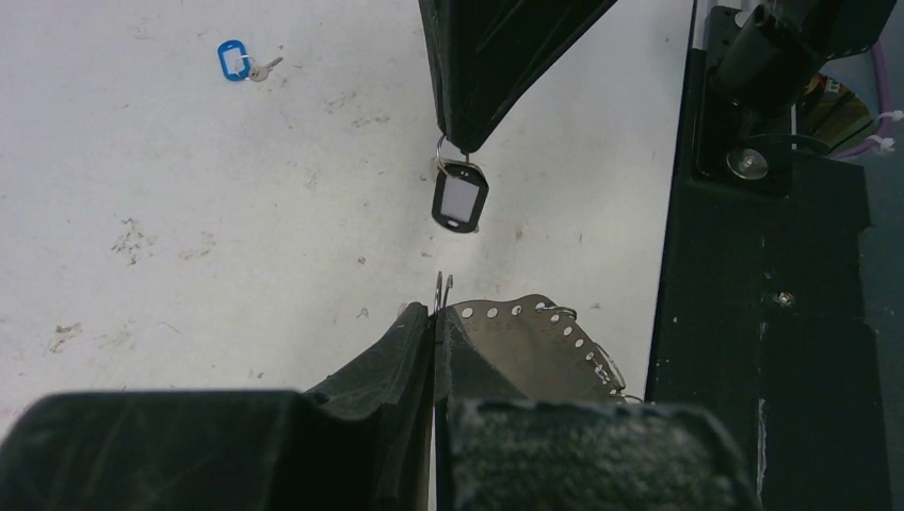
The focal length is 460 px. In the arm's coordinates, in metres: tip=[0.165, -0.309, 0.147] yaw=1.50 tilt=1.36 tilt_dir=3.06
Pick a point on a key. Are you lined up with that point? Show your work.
Key: pixel (258, 73)
Spot straight below the gripper: (435, 395)
Gap right in the image ≈ -0.152 m
Gap up in the image ≈ 0.256 m
Image right, in the arm's axes = (cos(yaw), sin(yaw)) = (cos(1.50), sin(1.50)) = (0.071, 0.997)
Image up, in the arm's axes = (-sin(yaw), cos(yaw)) = (-0.997, 0.071)
Move = gap right × image right + gap up × image up = -0.152 × (0.071, 0.997) + 0.256 × (-0.997, 0.071) = (-0.266, -0.133) m
Target = tip + move = (0.165, -0.309) + (-0.266, -0.133) = (-0.101, -0.442) m
Distance to move = √((-0.266)² + (-0.133)²) = 0.297 m
Lined up (within 0.02 m)? 0.297 ≥ 0.02, so no
